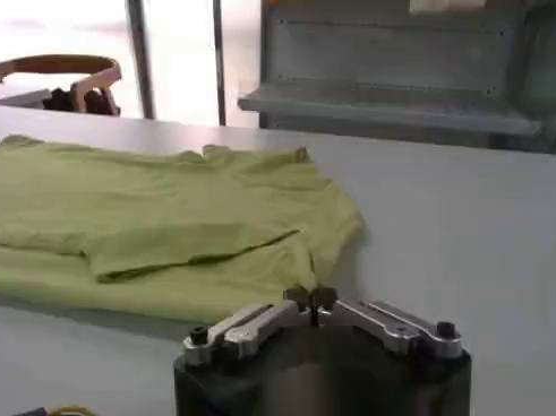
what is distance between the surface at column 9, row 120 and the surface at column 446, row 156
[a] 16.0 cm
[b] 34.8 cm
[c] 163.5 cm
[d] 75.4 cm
d
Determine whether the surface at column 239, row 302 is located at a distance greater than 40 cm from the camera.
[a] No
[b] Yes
a
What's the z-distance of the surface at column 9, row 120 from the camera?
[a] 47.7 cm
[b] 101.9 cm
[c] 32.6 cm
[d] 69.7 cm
d
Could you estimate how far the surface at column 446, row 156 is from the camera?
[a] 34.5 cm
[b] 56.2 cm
b
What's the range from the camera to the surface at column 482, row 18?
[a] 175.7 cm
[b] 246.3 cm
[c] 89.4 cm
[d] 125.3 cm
d
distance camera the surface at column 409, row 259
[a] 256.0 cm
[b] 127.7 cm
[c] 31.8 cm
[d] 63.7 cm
c
